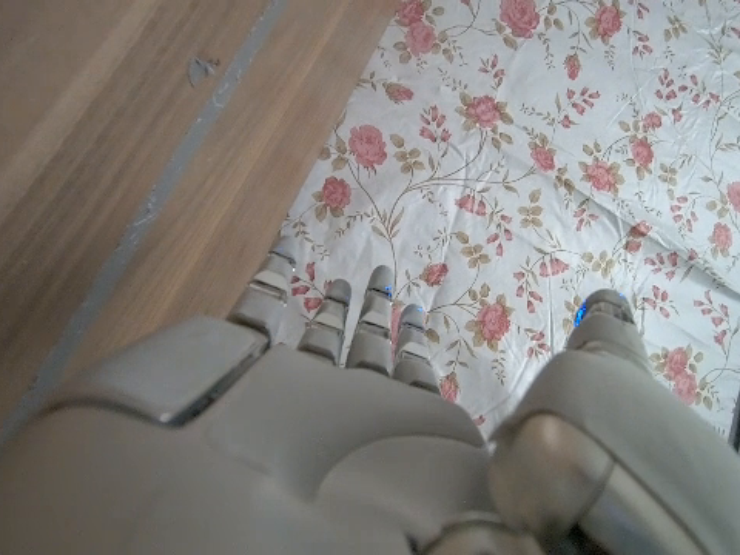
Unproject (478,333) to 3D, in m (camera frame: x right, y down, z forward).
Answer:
(0.175, 0.083, 0.528)

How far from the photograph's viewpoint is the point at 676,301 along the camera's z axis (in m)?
0.576

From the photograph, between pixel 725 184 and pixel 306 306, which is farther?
pixel 725 184

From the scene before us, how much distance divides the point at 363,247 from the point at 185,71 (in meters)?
0.344

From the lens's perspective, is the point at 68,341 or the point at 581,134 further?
the point at 581,134

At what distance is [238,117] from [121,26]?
4.73 inches

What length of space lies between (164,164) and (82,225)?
0.188 feet

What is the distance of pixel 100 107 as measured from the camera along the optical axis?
0.170m

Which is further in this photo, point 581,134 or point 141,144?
point 581,134

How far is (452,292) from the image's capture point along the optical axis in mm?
543

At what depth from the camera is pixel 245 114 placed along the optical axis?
0.949 ft

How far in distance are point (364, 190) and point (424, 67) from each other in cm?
22.7

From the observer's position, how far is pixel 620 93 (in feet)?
2.000

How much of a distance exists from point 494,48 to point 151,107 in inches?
23.55

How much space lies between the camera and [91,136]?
17.2 centimetres

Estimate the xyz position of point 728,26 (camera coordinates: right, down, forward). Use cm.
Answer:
(73.9, -47.7, 64.7)

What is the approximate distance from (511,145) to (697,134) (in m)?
0.400

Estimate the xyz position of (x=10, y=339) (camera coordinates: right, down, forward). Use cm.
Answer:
(-16.8, 2.8, 17.9)

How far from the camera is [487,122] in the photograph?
0.577 meters

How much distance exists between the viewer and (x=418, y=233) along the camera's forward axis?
0.552 m

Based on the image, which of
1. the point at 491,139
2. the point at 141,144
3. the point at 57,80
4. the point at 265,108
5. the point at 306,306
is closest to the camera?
the point at 57,80

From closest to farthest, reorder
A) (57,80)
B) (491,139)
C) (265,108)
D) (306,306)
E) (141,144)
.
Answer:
(57,80)
(141,144)
(265,108)
(306,306)
(491,139)

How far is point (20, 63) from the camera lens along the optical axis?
0.444ft
